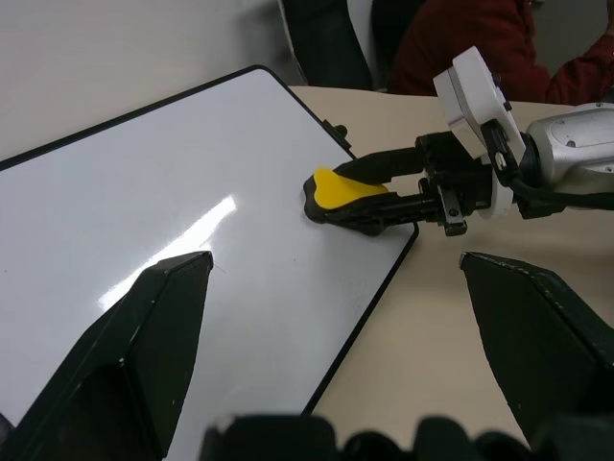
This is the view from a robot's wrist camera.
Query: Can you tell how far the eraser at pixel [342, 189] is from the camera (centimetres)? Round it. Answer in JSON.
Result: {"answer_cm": 26}
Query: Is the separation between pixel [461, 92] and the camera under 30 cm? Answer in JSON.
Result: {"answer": true}
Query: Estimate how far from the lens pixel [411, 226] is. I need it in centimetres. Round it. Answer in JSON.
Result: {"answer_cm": 31}
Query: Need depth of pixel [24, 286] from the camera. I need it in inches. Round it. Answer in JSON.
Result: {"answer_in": 6}
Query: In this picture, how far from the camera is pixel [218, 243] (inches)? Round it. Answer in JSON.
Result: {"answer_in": 9}
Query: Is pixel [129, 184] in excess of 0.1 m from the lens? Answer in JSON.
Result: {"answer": true}
